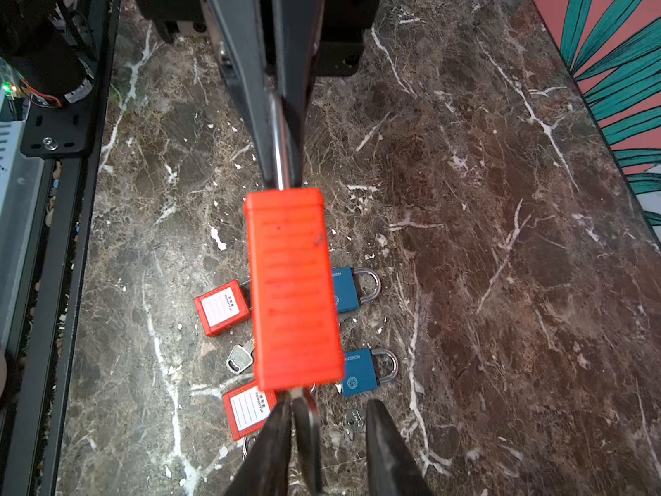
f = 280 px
Turn this picture upside down. Is the blue padlock at (360, 379) then on the right or left of the red padlock at (223, 308)? -> left
If someone named the wrong side of the red padlock at (223, 308) for the blue padlock at (360, 379) from the camera's view, which side would a correction say: left or right? -> right
